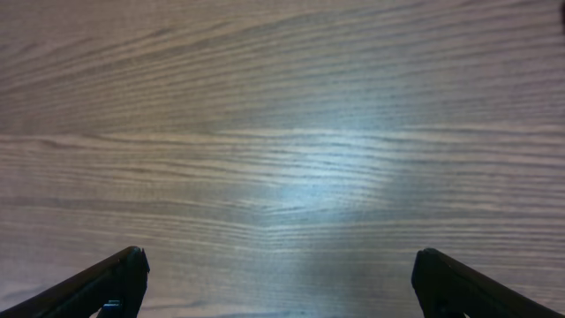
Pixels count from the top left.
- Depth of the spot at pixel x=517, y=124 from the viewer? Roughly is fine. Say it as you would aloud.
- Twenty-three centimetres
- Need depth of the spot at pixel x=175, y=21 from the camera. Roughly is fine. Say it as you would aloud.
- Thirty-two centimetres
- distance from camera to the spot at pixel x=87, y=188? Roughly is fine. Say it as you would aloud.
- Thirty-one centimetres
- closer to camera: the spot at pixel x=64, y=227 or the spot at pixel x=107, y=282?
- The spot at pixel x=107, y=282
